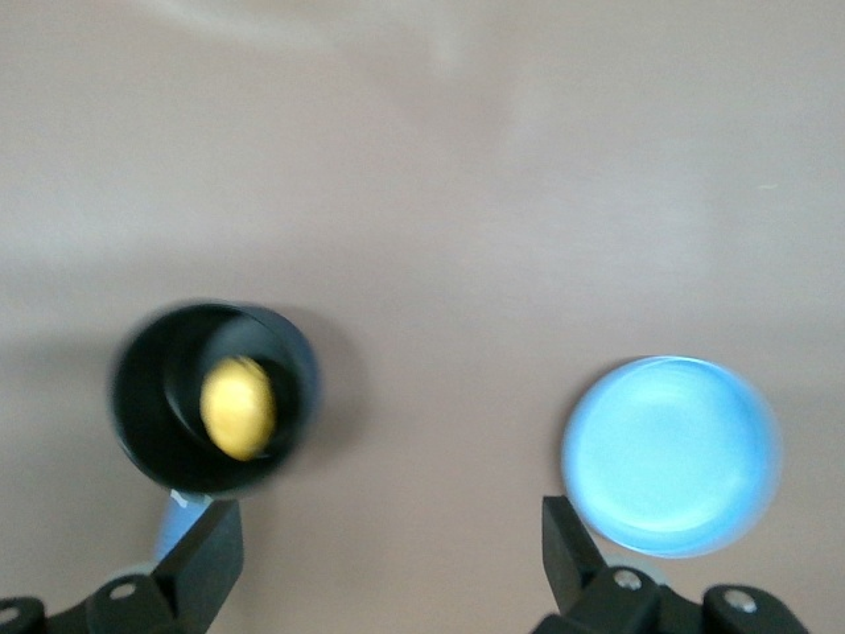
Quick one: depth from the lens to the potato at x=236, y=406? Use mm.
462

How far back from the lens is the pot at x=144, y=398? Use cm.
46.5

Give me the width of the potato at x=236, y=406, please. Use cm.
6.6

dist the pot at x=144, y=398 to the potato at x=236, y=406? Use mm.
86

